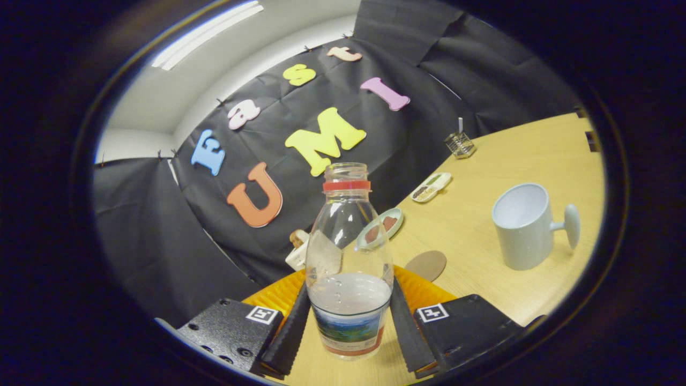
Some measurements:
Operator: Which is closer to the camera if you compare the uncapped bottle at (348,257) and the spot at pixel (408,227)?
Robot: It looks like the uncapped bottle at (348,257) is nearer.
Operator: Distance of the spot at pixel (310,134) from the lens? Roughly is fine.
Robot: Its depth is about 84 cm.
Operator: how about the spot at pixel (317,138), is it farther than 40 cm from the camera
Robot: Yep
Operator: Determine whether the spot at pixel (260,83) or the spot at pixel (348,326) is closer to the camera.
Robot: The spot at pixel (348,326), I think.
Operator: How far is it from the uncapped bottle at (348,257) over to the spot at pixel (408,227)? Roughly is fine.
Robot: About 47 cm apart.
Operator: Which is at less depth: the spot at pixel (265,319) or the spot at pixel (230,275)?
Robot: The nearer one is the spot at pixel (265,319).
